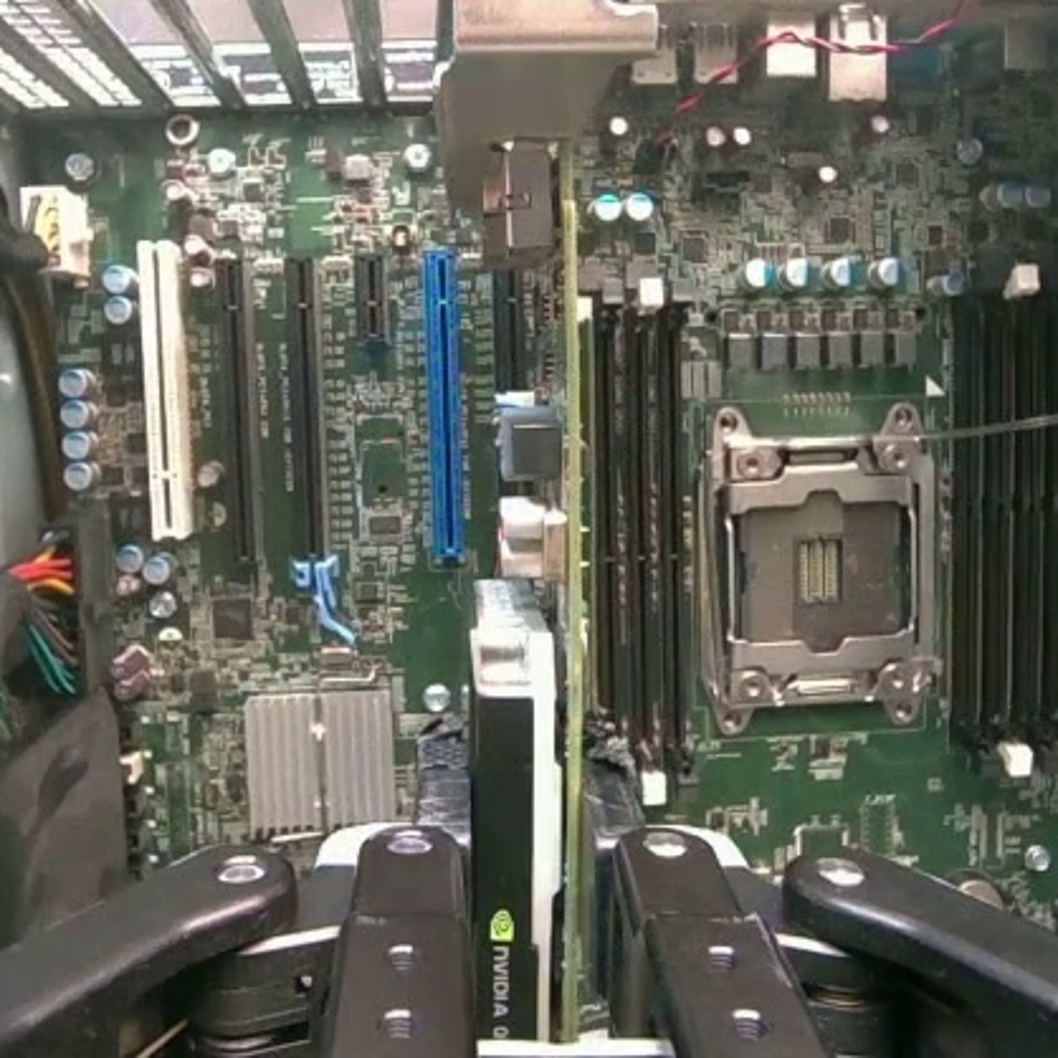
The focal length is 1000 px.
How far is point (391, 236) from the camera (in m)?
0.30
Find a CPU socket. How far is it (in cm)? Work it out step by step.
Position in the image: (818, 558)
Endpoints: (817, 440), (821, 706)
Span in pixels = sqrt((821 - 817)^2 + (706 - 440)^2) = 266 px
True span ≈ 8.3 cm
Distance from the camera = focal length * true span / span in pixels = 1000 * 8.3 / 266 = 31.2 cm
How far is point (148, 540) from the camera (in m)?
0.30
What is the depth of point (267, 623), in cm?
30.4
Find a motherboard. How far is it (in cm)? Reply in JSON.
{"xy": [831, 312], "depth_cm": 30.4}
